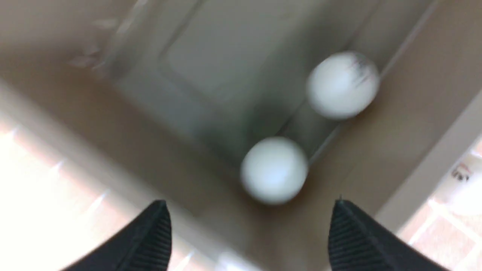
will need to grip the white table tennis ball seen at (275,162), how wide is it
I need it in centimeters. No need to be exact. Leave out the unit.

4

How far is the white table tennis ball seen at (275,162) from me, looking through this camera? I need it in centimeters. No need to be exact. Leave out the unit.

22

